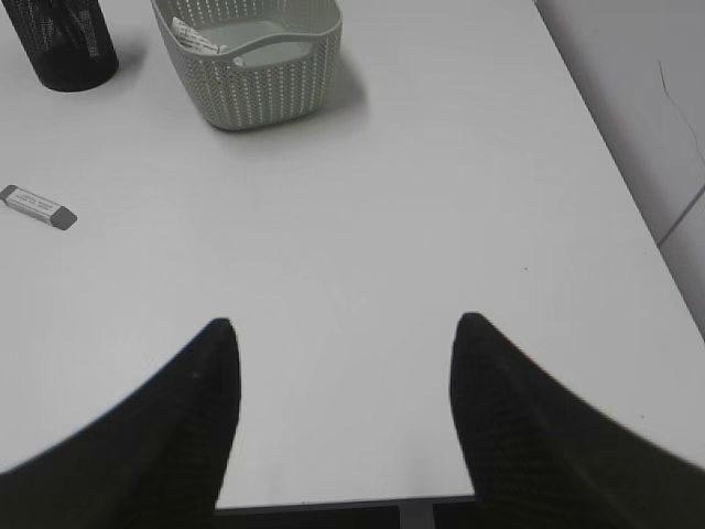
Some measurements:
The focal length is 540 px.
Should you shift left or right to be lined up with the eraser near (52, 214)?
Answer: left
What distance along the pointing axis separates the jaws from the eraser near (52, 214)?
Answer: 30 cm
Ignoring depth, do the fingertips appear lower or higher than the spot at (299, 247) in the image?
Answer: lower
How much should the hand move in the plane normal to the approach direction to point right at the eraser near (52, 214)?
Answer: 22 cm to the left, 8 cm down
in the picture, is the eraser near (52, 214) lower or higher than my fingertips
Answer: higher
